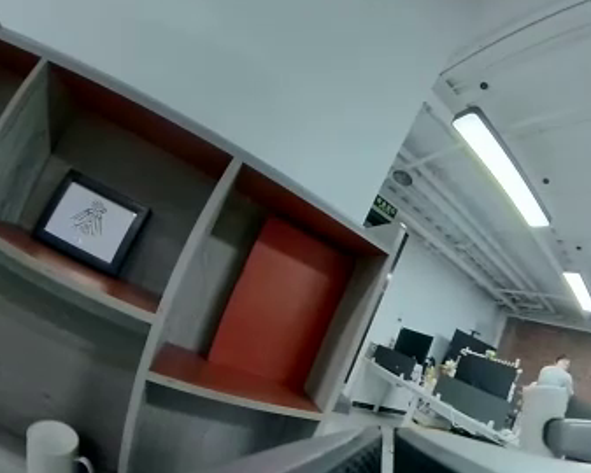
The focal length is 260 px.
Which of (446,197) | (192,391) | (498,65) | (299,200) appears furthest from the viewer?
(446,197)

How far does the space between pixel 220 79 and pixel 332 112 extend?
0.22 m

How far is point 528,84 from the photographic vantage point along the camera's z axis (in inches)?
47.51

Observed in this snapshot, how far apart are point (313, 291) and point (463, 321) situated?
4.57 m

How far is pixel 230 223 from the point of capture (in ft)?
1.52

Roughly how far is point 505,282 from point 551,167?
275.4 cm

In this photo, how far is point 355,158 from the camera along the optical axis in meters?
0.55

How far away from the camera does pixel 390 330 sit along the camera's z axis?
3.44 m

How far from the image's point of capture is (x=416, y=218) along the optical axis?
11.116 feet

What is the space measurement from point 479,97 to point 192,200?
2032 mm

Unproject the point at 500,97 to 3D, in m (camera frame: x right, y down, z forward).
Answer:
(1.302, -1.068, 1.423)

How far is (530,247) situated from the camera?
2413 millimetres

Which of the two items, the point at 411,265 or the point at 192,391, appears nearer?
the point at 192,391

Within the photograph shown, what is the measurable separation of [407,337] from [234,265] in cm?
307.3

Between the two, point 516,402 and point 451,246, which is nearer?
point 516,402

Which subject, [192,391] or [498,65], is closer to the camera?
[192,391]

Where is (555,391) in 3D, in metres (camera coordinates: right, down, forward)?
(0.185, 0.110, 0.107)

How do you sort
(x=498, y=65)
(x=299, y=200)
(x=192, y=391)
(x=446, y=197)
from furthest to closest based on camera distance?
(x=446, y=197) → (x=498, y=65) → (x=299, y=200) → (x=192, y=391)

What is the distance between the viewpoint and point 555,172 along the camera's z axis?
4.956 ft

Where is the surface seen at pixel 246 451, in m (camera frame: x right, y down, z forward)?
(-0.124, 0.398, 0.422)

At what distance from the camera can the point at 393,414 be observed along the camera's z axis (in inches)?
131.45

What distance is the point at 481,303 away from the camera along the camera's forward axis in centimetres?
391.8

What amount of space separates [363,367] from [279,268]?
3.48m
